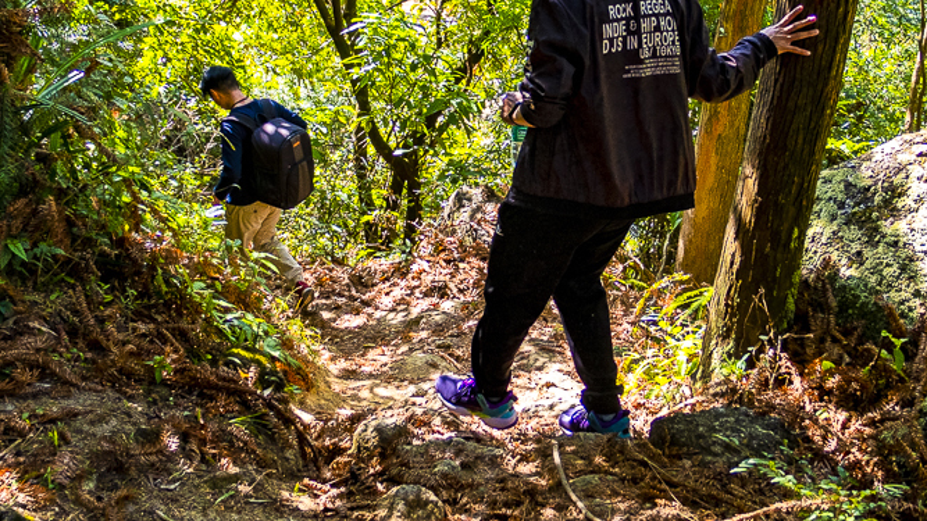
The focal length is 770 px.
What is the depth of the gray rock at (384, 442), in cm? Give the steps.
Edge pixels: (353, 434), (409, 434)
Physical span: about 25.6 cm
Span in the image = 409 - 353 = 56 px
Depth = focal length * physical span / span in the image = 770 * 25.6 / 56 = 352.0 cm
